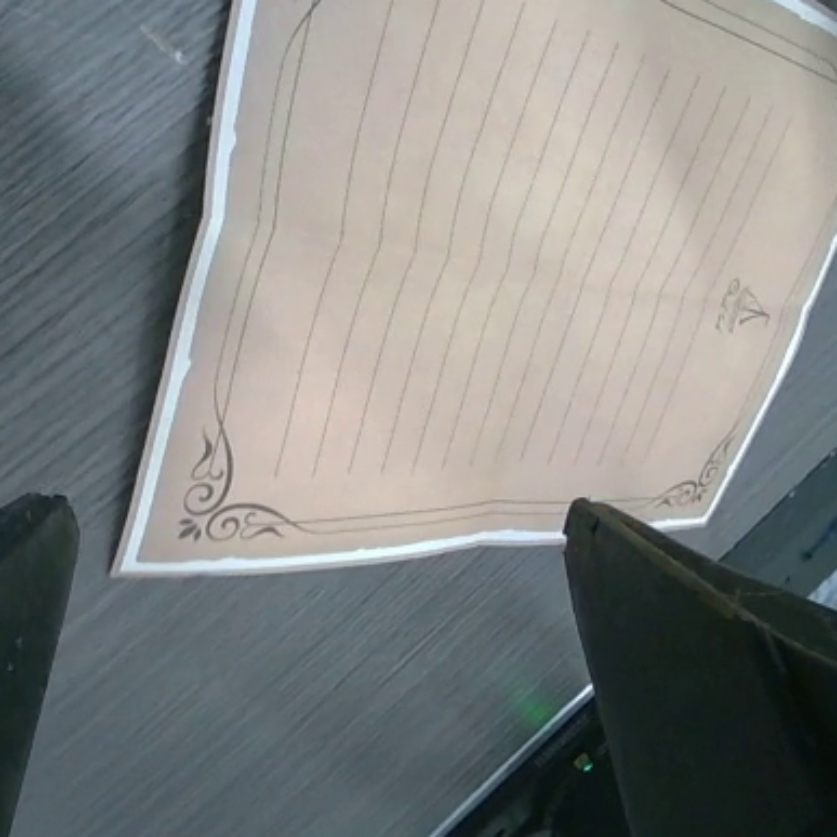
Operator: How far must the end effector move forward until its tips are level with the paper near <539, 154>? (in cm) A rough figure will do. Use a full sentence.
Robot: The forward distance from the fingertips along the gripper's axis to the paper near <539, 154> is 12 cm.
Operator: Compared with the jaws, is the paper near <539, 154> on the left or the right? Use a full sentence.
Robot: The lateral correction needed for the paper near <539, 154> is to the right.
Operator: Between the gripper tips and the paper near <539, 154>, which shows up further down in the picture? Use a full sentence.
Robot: In the picture, the gripper tips appear further down.
